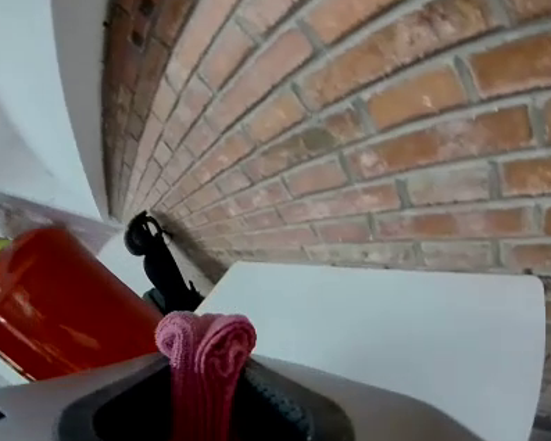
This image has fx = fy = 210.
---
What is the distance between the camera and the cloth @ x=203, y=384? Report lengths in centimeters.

6.7 cm

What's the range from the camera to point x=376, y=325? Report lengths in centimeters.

32.5 cm

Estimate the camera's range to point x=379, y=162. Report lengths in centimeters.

29.2 cm

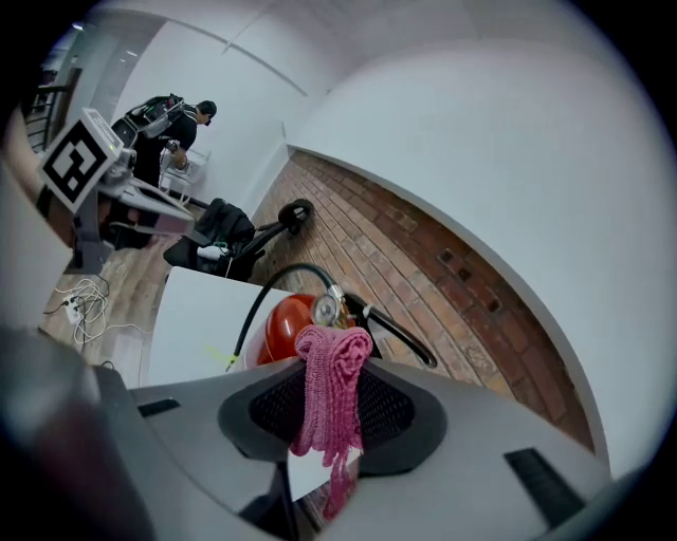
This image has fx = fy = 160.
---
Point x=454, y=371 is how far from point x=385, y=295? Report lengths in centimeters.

31.9 cm

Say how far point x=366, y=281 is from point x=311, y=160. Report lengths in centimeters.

139.4 cm

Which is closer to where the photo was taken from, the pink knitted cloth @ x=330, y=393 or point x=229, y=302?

the pink knitted cloth @ x=330, y=393

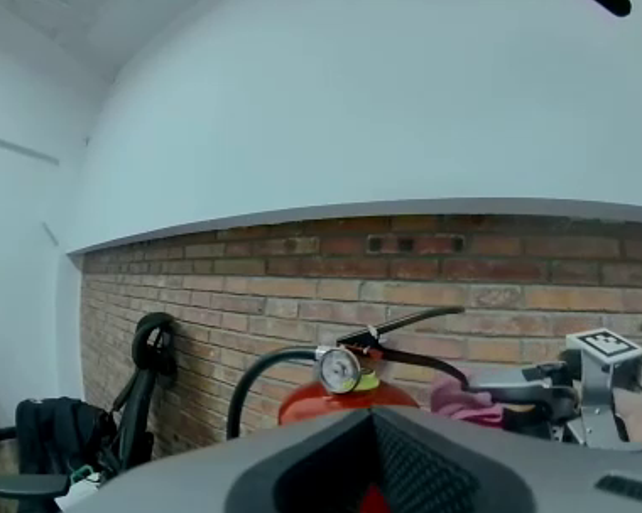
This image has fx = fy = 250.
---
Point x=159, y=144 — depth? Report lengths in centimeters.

95.2 cm

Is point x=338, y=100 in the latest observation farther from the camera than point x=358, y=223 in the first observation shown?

yes

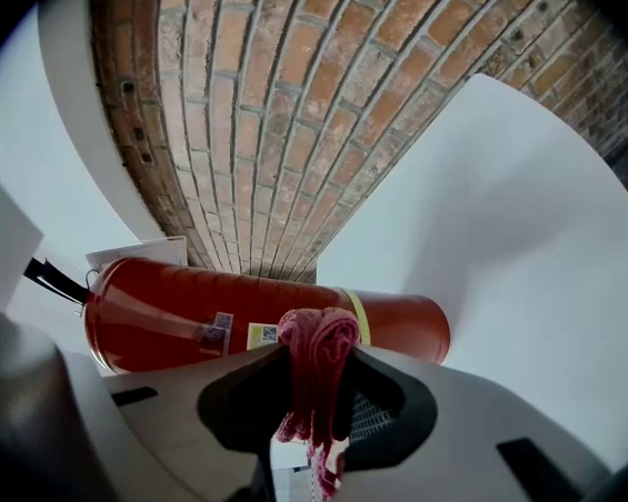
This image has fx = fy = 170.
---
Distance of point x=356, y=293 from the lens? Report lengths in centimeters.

17.9 cm

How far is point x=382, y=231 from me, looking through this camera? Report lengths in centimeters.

36.9 cm

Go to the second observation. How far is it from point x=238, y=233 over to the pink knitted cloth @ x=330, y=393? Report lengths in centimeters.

127.3 cm

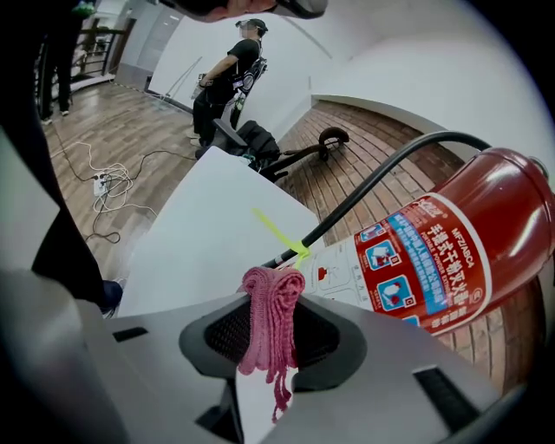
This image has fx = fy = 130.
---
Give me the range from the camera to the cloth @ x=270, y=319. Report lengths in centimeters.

8.1 cm

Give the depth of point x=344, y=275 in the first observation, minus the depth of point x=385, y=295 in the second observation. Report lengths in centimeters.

-9.0 cm

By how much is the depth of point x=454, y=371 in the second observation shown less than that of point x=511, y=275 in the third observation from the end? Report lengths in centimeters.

11.0 cm

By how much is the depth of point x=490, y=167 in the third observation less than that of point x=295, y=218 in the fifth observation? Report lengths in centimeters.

15.1 cm

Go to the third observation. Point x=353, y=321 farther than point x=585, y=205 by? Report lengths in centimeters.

30.3 cm

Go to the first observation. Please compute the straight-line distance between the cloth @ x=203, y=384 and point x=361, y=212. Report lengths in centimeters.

34.9 cm

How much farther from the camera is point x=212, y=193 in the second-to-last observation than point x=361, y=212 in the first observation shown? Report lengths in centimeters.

10.0 cm

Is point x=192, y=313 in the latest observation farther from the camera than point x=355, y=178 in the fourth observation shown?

no

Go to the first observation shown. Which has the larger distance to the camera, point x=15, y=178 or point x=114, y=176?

point x=15, y=178

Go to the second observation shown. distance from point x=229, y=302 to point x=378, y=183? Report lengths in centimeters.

76.8 cm

